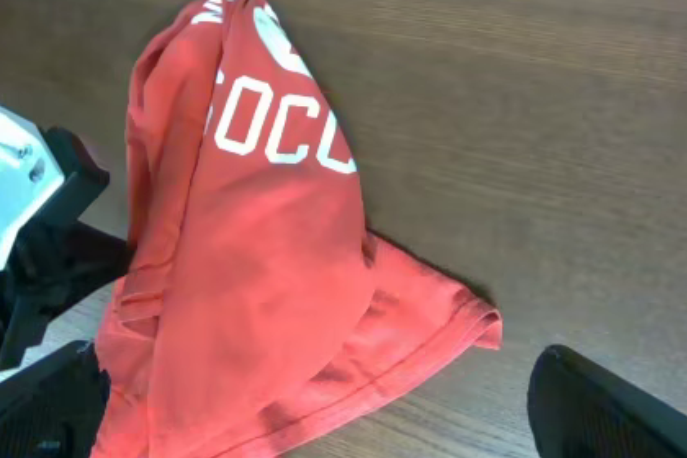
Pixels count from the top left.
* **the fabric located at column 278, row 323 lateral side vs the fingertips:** Left.
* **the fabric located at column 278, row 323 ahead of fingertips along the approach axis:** 0.213 m.
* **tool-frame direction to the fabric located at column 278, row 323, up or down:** Down.
